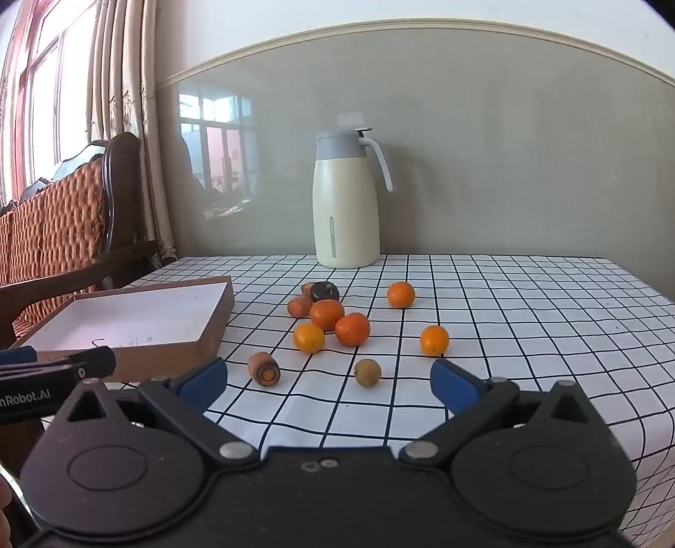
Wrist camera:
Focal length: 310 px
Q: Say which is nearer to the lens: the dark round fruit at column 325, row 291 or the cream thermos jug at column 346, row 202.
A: The dark round fruit, by the look of it.
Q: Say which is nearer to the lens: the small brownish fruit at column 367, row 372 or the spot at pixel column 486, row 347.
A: The small brownish fruit at column 367, row 372, by the look of it.
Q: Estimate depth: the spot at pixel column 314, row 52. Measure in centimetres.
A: That's 59.8 centimetres.
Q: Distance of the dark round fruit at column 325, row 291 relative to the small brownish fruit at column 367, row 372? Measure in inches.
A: Approximately 7.5 inches.
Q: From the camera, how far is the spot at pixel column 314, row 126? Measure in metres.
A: It's about 0.664 metres away.
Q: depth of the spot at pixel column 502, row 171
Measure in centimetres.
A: Around 58.7 centimetres.
